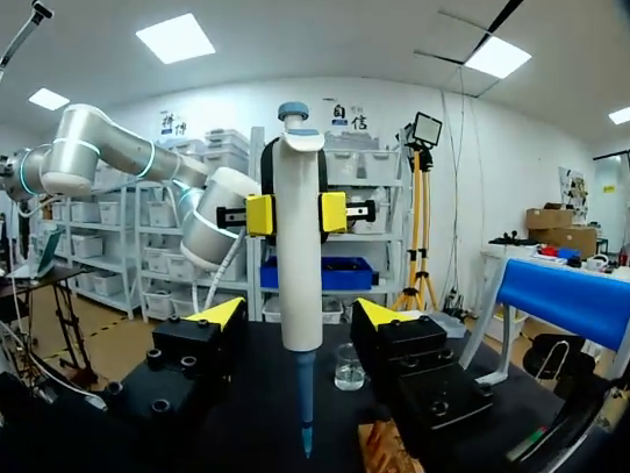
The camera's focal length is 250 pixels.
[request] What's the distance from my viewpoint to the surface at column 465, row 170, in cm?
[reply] It's about 234.4 cm away.
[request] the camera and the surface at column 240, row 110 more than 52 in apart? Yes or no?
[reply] yes
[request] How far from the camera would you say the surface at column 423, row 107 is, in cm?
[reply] Roughly 228.9 cm from the viewpoint.
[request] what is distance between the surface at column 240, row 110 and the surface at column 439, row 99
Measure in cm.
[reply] Close to 231.2 cm.
